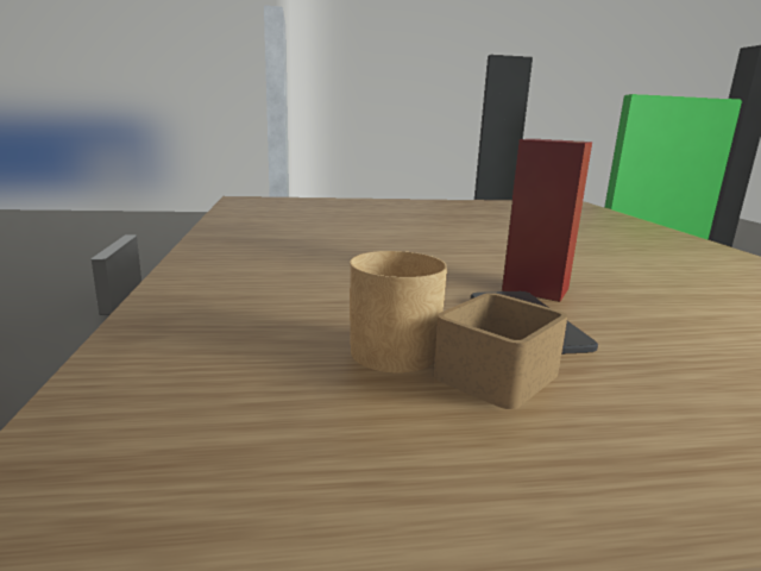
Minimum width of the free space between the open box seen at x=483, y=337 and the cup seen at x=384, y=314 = 0.8 cm
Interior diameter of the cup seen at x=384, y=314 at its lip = 8.0 cm
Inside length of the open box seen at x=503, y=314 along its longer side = 7.9 cm
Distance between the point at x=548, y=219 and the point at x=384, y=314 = 28.1 cm
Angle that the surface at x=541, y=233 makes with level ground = 90°
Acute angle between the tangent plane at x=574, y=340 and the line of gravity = 88°
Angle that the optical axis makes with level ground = 18°
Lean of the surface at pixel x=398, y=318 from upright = 1°
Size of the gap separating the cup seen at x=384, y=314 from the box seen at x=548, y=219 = 19.1 cm
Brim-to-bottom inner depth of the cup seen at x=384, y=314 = 8.1 cm
